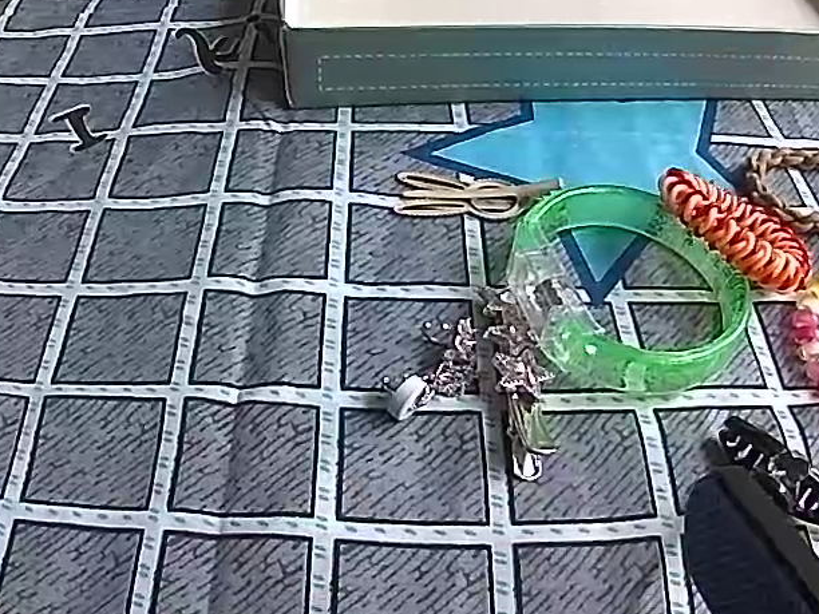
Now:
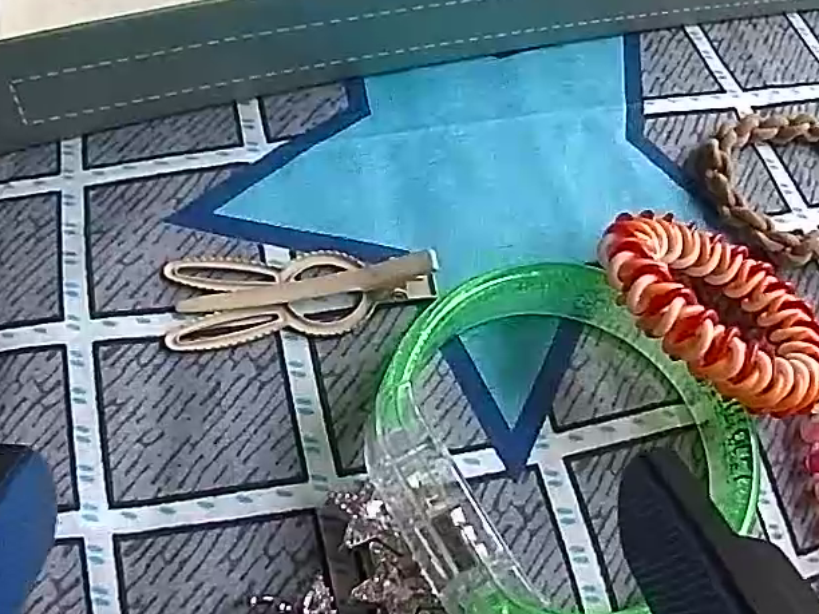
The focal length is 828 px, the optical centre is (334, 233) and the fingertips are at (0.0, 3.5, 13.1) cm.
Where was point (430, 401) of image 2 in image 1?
[548, 257]
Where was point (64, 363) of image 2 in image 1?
[330, 209]
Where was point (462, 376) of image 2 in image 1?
[570, 251]
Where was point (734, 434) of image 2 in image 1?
[740, 302]
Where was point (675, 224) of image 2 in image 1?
[715, 184]
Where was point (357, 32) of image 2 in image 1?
[534, 65]
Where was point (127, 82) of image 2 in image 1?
[389, 71]
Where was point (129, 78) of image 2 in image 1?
[391, 69]
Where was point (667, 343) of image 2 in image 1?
[700, 236]
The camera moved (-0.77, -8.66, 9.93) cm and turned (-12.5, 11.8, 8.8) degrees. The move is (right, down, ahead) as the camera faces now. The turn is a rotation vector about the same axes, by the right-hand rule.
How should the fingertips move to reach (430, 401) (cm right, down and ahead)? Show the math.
In image 1: (548, 257)
Lens distortion: small
Corrected for the turn = (548, 257) rotated by (12.5, -11.8, -8.8) degrees = (363, 57)
Parallax in y = 57 − 401 = -344 px
Pixels from centre = 57 − 233 = -176 px
Depth = (focal length × move down − pixels from centre × move ahead) ÷ parallax = (828 × (-8.66) − (-176) × 9.93) ÷ (-344) = (-7170.48 − (-1747.68)) ÷ (-344) = -5422.8 ÷ (-344) = 15.8 cm
Right of the camera = (x − centre x) × depth ÷ focal length = (430 − 334) × 15.8 ÷ 828 = 1.8 cm
Down from the camera = (y − centre y) × depth ÷ focal length = (401 − 233) × 15.8 ÷ 828 = 3.2 cm
Offset = (right, down, depth) − fingertips = (1.8, 3.2, 15.8) − (0.0, 3.5, 13.1) = (1.8, -0.3, 2.7) cm
Is that point where the fingertips would close? no
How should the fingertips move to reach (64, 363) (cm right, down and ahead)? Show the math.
In image 1: (330, 209)
Lens distortion: small
Corrected for the turn = (330, 209) rotated by (12.5, -11.8, -8.8) degrees = (136, 36)
Parallax in y = 36 − 363 = -327 px
Pixels from centre = 36 − 233 = -197 px
Depth = (focal length × move down − pixels from centre × move ahead) ÷ parallax = (828 × (-8.66) − (-197) × 9.93) ÷ (-327) = (-7170.48 − (-1956.21)) ÷ (-327) = -5214.27 ÷ (-327) = 15.9 cm
Right of the camera ≈ -5.4 cm
Down from the camera ≈ 2.6 cm
Offset = (right, down, depth) − fingertips = (-5.4, 2.6, 15.9) − (0.0, 3.5, 13.1) = (-5.4, -0.9, 2.8) cm
Is that point where the fingertips would close? no
